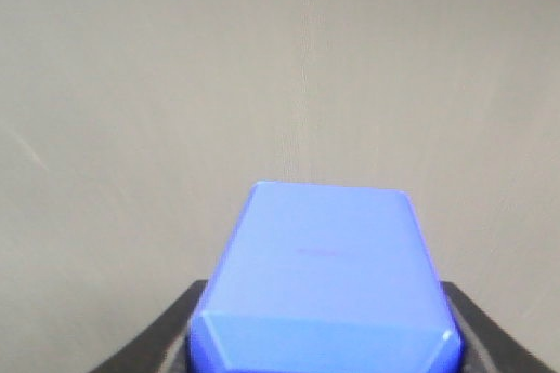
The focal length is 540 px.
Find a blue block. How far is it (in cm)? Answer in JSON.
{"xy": [324, 338], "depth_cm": 9.0}
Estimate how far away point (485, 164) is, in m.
0.391
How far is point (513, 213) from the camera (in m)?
0.377
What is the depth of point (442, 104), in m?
0.412
